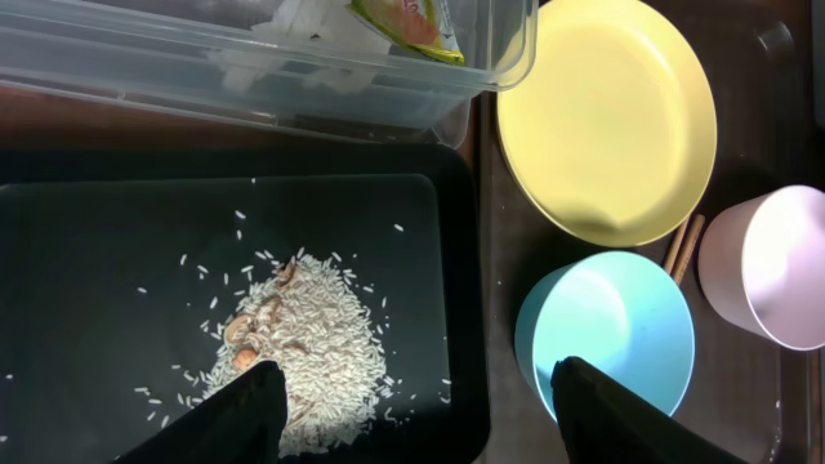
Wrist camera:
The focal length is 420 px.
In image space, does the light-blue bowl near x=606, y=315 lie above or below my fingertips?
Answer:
above
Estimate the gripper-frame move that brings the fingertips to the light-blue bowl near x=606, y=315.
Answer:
right: 135 mm / down: 109 mm / forward: 168 mm
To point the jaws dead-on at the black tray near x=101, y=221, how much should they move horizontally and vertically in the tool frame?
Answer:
left: 173 mm / down: 22 mm
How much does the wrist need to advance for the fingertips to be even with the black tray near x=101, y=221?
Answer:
137 mm
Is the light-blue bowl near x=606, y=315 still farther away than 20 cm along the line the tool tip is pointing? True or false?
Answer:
false
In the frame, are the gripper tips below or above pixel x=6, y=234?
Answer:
below
